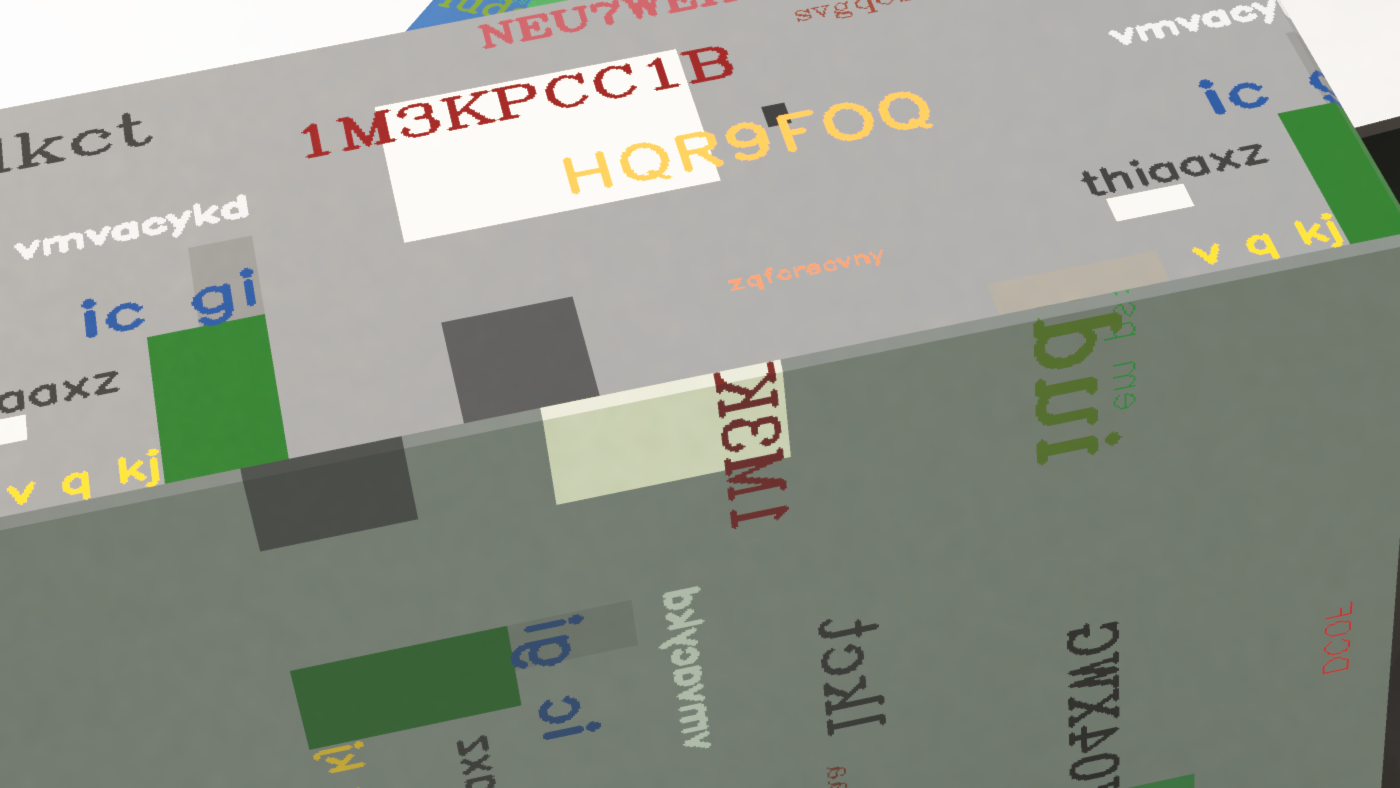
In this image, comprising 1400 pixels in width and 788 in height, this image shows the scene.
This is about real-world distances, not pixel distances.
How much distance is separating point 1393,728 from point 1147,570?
0.228 meters

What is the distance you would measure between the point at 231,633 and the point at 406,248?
40 mm

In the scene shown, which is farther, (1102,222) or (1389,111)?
(1389,111)

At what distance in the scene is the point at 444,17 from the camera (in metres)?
0.584

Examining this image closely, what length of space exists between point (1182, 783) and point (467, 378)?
95mm

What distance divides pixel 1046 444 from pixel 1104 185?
0.025 metres

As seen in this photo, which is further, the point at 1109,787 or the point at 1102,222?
the point at 1109,787

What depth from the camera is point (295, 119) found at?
33.2 cm

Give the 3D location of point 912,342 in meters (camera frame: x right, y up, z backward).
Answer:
(0.019, 0.005, -0.300)

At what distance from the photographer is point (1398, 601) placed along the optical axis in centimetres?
55.9

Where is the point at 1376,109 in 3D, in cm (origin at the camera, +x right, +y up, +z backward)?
(13.4, 5.6, -66.4)

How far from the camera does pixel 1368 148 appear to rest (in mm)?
562

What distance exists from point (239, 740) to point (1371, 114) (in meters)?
0.399

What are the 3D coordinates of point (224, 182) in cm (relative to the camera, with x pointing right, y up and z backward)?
(-4.6, 2.1, -32.5)

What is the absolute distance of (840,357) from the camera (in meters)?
0.300

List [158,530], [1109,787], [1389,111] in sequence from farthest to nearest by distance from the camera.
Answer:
[1389,111] → [1109,787] → [158,530]

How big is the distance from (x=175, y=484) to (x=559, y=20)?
0.072 meters

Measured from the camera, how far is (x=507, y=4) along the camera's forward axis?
1.921 feet

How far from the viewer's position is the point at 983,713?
33.4 cm

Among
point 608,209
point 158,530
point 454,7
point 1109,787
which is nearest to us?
point 158,530

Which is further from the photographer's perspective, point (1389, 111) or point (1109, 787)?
point (1389, 111)

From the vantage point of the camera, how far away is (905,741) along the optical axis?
0.335 metres

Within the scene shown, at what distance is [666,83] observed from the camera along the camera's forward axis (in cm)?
33.1
